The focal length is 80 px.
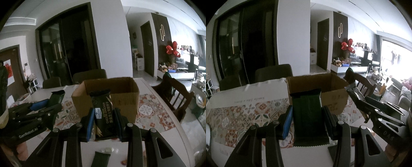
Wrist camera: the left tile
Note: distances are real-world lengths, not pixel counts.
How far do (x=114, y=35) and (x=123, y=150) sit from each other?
4.931ft

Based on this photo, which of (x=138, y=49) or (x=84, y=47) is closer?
(x=84, y=47)

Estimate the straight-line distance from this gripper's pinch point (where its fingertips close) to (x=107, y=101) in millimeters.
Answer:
16

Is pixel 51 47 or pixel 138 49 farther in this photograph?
pixel 138 49

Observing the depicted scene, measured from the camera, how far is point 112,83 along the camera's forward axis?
36.8cm

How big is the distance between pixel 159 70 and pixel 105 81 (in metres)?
2.329

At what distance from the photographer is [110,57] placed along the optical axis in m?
1.367

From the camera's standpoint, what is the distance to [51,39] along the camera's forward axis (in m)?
1.292

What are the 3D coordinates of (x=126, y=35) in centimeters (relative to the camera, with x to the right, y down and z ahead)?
(40.6, -94.3, 115.3)

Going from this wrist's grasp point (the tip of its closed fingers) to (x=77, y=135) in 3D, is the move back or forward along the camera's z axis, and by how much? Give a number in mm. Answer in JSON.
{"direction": "back", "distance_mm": 67}

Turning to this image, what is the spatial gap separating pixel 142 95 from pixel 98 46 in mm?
1202

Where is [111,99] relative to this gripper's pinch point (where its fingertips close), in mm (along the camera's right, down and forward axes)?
(21, -5, 108)

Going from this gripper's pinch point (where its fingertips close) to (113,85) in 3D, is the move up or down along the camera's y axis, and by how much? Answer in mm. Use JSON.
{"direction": "up", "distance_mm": 49}

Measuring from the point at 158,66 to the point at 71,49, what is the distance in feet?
8.205

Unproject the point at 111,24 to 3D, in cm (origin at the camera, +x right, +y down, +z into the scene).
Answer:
(12.6, -113.0, 107.2)

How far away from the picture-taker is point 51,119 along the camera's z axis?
117 millimetres

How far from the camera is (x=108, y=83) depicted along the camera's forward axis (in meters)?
0.370

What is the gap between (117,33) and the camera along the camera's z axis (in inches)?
45.29

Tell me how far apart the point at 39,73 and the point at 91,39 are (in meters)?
1.606

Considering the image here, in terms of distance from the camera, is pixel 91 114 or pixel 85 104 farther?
pixel 85 104

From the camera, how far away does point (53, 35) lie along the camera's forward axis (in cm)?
125.2

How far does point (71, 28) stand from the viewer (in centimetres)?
123.0

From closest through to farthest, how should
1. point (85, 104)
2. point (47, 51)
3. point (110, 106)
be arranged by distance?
1. point (110, 106)
2. point (85, 104)
3. point (47, 51)

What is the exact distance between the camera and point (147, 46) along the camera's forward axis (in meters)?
2.504

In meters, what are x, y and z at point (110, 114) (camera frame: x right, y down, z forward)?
(0.009, 0.040, 0.114)

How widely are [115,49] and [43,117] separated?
1.445 m

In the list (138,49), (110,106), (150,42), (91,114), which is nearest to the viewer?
(91,114)
